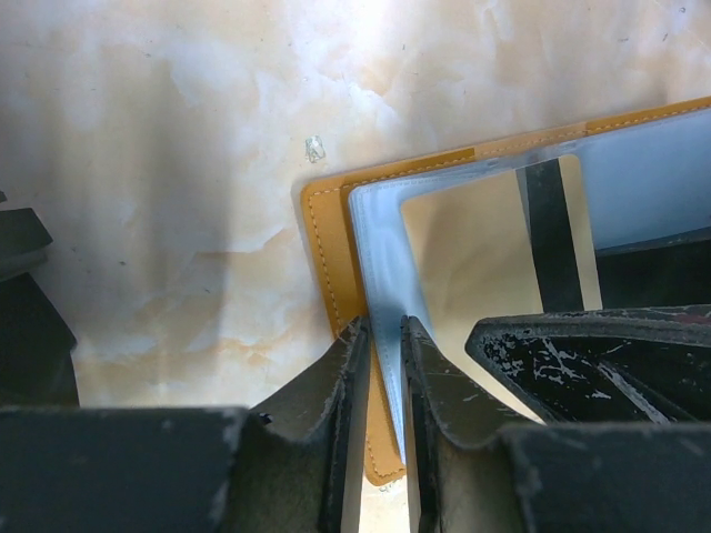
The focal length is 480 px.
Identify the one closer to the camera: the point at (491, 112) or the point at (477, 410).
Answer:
The point at (477, 410)
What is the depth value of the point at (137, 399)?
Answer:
About 0.14 meters
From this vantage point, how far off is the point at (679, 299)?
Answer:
About 0.14 meters
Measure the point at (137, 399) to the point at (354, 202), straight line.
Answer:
About 0.08 meters
